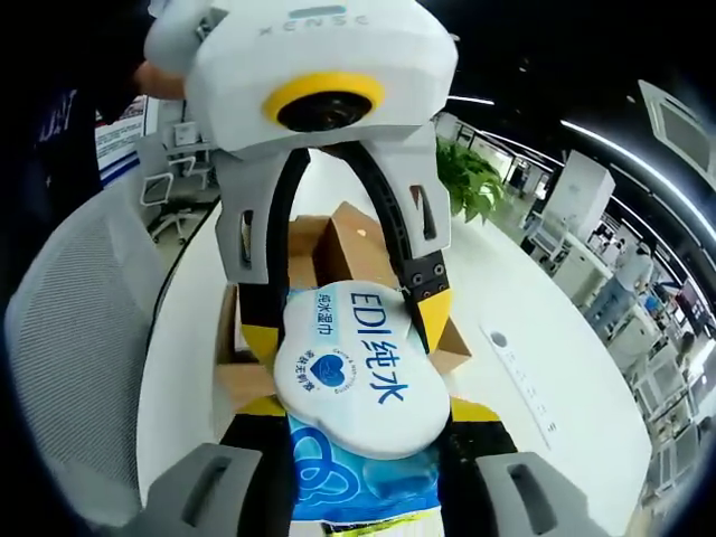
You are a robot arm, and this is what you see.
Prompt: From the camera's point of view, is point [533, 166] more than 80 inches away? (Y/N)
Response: Y

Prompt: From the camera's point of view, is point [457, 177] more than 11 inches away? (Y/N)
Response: Y

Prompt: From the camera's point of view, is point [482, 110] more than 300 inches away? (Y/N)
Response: N

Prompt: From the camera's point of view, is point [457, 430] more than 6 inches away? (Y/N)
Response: N

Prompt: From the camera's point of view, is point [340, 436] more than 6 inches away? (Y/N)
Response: N

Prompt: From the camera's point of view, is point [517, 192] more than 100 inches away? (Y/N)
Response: Y

